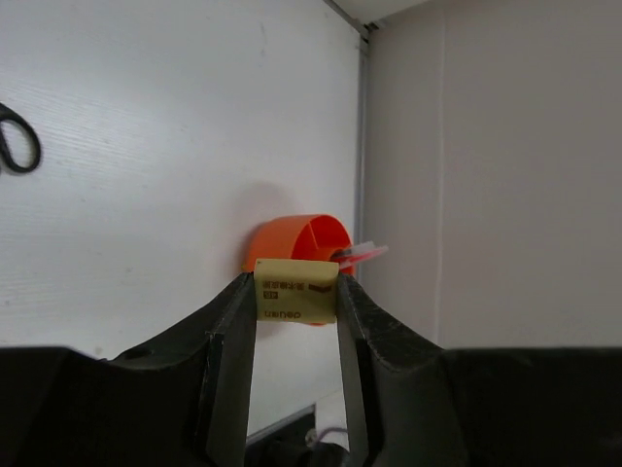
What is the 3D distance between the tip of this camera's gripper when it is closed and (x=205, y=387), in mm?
77

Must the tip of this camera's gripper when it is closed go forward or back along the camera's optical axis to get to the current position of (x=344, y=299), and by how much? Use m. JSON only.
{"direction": "back", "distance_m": 0.033}

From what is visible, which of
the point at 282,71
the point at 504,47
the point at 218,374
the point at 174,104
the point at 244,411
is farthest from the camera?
the point at 504,47

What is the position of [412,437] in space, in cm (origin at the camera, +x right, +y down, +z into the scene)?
(1.4, 2.8, 5.3)

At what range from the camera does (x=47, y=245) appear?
1.103 feet

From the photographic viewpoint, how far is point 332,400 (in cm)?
69.5

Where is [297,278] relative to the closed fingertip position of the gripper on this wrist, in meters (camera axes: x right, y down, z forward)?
(0.000, -0.002, -0.011)

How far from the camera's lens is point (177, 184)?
1.441ft

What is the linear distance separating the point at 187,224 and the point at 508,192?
0.531 meters

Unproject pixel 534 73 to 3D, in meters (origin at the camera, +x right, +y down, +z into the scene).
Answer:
(0.369, -0.277, 0.631)

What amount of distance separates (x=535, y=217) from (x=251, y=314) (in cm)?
63.8

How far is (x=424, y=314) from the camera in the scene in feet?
2.419

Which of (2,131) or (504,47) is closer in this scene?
(2,131)

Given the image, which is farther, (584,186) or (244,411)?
(584,186)

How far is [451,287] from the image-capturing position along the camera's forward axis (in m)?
0.708

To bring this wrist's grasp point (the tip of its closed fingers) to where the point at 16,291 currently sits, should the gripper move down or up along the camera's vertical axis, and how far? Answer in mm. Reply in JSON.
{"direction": "down", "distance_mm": 28}

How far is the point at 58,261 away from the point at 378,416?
1.219ft

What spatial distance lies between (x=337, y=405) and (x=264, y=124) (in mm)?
516

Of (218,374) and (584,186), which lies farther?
(584,186)

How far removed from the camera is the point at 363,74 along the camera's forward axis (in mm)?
788

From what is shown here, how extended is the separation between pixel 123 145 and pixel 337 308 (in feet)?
1.134

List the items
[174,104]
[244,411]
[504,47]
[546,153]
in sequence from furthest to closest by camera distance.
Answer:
[504,47] → [546,153] → [174,104] → [244,411]

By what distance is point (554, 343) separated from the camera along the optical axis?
60.6 cm

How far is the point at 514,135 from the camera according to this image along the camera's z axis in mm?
648

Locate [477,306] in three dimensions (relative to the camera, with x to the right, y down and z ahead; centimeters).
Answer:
(29.4, 12.2, 67.8)

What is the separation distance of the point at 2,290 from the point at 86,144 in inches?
5.81

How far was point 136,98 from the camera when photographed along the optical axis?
0.398 meters
